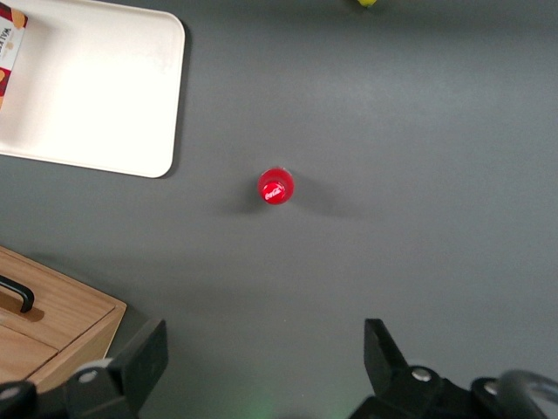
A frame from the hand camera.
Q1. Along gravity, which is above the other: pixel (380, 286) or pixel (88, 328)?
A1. pixel (88, 328)

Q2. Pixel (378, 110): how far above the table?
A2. 0.0 centimetres

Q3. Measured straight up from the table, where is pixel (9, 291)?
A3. 7.4 centimetres

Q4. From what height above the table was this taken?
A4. 57.9 centimetres

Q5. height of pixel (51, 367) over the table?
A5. 16.3 centimetres

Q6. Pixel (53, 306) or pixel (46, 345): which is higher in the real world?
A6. pixel (46, 345)

